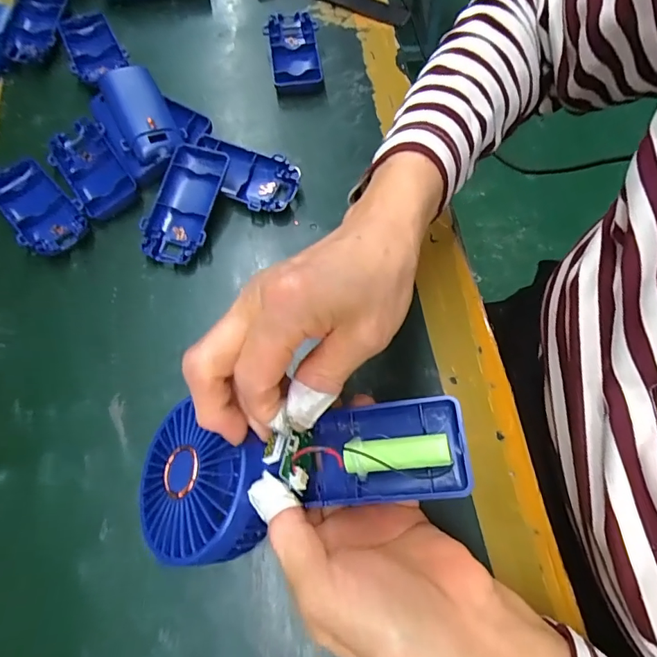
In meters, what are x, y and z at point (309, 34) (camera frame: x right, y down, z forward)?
(-0.018, -0.283, 0.438)

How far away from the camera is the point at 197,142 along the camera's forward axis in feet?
1.248

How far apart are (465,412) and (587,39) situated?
0.223 meters

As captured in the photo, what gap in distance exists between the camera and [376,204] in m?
0.215

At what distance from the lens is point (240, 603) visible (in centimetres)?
26.7

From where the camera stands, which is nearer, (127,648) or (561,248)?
(127,648)

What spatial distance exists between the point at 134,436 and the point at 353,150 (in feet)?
0.916

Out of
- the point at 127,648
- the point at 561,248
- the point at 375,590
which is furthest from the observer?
the point at 561,248

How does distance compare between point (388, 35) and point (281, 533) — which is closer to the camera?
point (281, 533)

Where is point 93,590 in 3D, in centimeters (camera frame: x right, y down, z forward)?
(-13.8, 15.4, 26.8)

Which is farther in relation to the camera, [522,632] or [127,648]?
[127,648]

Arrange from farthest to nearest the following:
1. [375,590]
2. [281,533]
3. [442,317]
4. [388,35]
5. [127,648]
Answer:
[388,35], [442,317], [127,648], [281,533], [375,590]

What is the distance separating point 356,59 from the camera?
1.436ft

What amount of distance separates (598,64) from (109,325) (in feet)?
1.144

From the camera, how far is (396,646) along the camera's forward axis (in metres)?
0.156

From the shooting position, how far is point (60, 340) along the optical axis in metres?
0.326

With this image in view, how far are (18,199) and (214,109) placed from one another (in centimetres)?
17.7

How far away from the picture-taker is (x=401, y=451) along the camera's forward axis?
20.8cm

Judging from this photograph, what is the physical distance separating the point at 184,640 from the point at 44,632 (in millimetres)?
82

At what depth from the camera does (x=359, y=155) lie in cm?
38.3

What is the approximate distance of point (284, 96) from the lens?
416 mm

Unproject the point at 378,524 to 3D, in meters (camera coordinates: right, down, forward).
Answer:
(0.024, 0.094, 0.218)

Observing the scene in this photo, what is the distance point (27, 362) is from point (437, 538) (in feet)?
0.956
